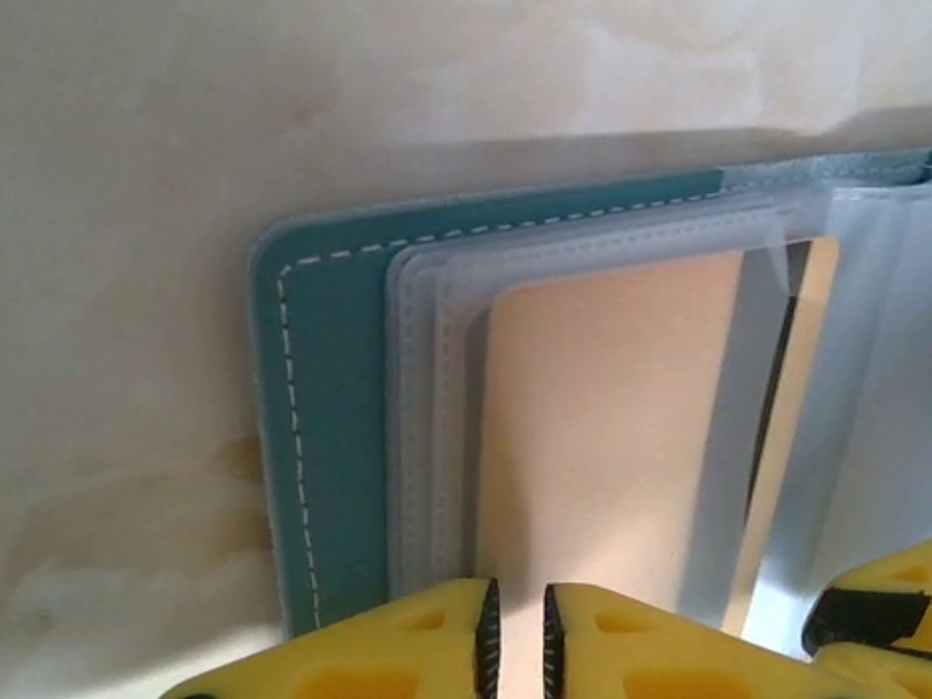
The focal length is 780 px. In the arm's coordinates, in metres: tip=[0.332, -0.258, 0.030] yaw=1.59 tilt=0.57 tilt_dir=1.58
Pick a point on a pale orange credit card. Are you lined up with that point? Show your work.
Pale orange credit card: pixel (599, 427)
Where the gripper would land: (492, 581)
Error right in the picture ≈ 0.015 m
Error up in the picture ≈ 0.019 m
Picture right, in the arm's axes = (cos(yaw), sin(yaw)) = (cos(1.59), sin(1.59)) = (-0.019, 1.000)
Picture up, in the arm's axes = (-sin(yaw), cos(yaw)) = (-1.000, -0.019)
Move = error right × picture right + error up × picture up = 0.015 × (-0.019, 1.000) + 0.019 × (-1.000, -0.019) = (-0.019, 0.015) m
Goal = tip + move = (0.332, -0.258) + (-0.019, 0.015) = (0.313, -0.243) m
Distance to move = √((-0.019)² + 0.015²) = 0.024 m
Lined up (within 0.02 m)? 0.024 ≥ 0.02, so no
